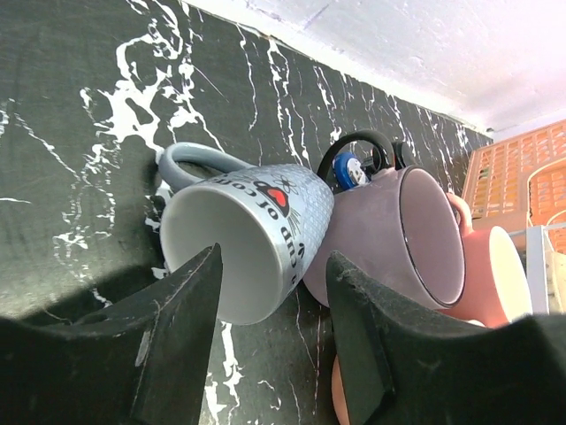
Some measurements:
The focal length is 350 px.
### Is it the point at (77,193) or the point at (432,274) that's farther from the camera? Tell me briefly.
That would be the point at (432,274).

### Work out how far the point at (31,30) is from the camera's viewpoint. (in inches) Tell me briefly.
Estimated at 6.3 inches.

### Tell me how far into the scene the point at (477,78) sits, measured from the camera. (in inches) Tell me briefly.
About 20.5 inches from the camera.

